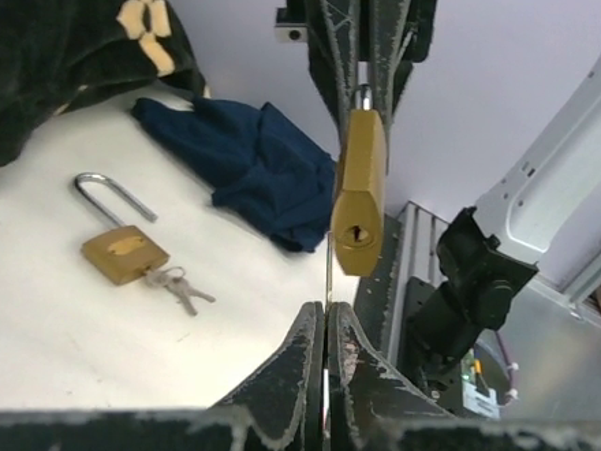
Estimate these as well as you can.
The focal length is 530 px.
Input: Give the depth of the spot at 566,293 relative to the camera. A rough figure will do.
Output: 80 cm
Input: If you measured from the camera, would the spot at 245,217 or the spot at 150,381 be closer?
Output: the spot at 150,381
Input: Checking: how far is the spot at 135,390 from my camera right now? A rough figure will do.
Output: 37 cm
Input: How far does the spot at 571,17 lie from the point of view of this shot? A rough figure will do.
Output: 65 cm
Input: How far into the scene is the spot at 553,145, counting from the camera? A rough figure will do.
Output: 42 cm
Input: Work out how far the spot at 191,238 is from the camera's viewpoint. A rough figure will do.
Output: 53 cm
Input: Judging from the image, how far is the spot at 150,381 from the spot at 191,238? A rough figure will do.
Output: 18 cm
